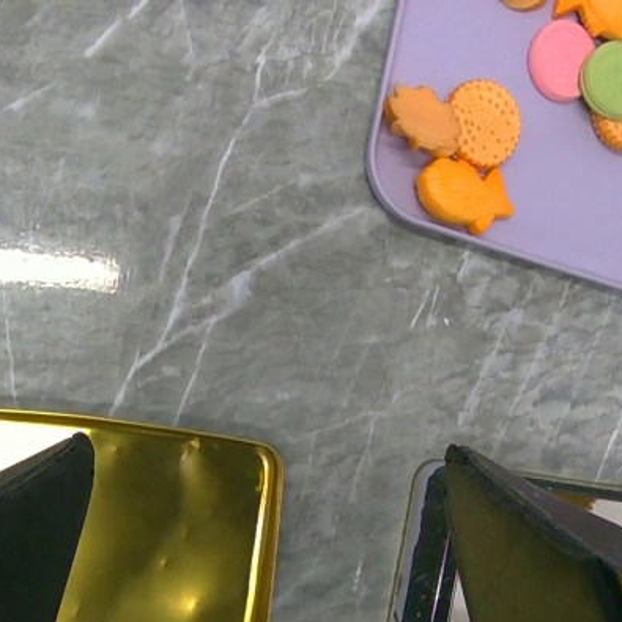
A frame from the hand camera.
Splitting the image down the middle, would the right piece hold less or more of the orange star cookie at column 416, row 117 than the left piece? more
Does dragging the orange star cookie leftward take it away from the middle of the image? no
